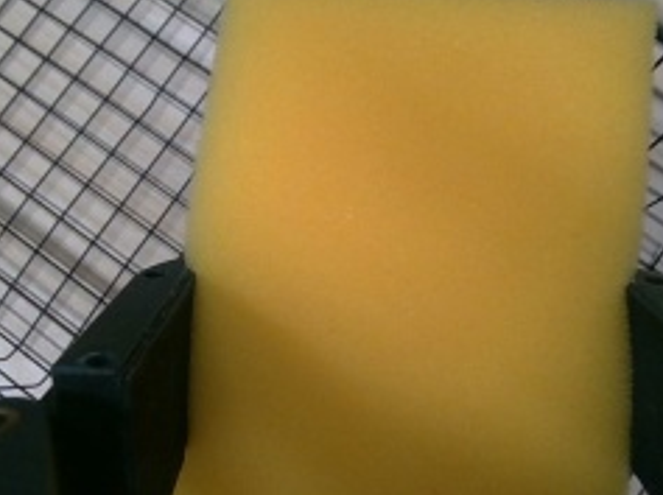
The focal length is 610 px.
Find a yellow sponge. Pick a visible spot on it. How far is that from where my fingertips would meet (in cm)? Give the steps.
Where the fingertips would meet: at (382, 286), depth: about 11.2 cm
Yellow sponge: at (421, 188), depth: about 8.1 cm
Forward = object depth - fingertip depth = 8.1 - 11.2 = -3.1 cm
Right of the fingertips: about 0.3 cm
Down from the fingertips: about -1.5 cm
Straight-line distance = sqrt(forward^2 + right^2 + down^2) = sqrt((-3.1)^2 + 0.3^2 + (-1.5)^2) = 3.5 cm
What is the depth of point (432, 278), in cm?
8.0
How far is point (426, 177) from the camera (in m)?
0.08
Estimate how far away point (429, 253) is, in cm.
8.1
